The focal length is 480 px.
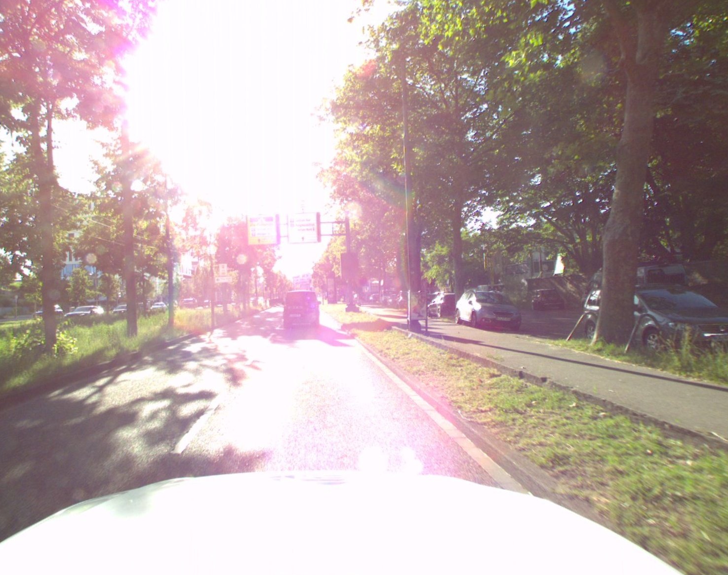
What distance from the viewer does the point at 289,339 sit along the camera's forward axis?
1669 cm

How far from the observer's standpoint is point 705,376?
736 cm

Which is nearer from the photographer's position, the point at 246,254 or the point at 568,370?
the point at 568,370

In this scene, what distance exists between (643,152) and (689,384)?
525cm

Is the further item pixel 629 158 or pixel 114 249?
pixel 114 249

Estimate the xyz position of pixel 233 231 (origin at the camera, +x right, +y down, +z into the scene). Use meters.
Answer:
(-10.31, -4.30, 35.98)

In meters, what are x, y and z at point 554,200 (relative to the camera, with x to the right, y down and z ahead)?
(14.12, -6.57, 39.06)

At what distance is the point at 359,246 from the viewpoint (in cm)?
4248

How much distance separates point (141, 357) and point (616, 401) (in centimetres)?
1061

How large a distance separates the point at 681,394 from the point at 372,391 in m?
3.91

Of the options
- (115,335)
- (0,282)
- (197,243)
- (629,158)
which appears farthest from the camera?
(0,282)

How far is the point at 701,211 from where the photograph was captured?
27581 mm

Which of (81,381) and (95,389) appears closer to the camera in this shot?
(95,389)

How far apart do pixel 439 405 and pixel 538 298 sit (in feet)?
106

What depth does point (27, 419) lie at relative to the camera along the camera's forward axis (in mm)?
5722

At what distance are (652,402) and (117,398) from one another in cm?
710

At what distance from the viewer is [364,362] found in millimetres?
10903

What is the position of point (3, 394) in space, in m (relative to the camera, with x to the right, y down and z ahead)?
(-5.46, 1.60, 6.55)

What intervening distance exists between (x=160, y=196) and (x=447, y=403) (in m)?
16.5

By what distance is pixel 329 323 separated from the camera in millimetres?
27522

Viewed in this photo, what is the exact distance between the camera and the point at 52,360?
8.87m

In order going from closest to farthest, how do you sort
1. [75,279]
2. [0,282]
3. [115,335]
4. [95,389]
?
1. [95,389]
2. [115,335]
3. [75,279]
4. [0,282]

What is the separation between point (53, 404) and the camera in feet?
21.5
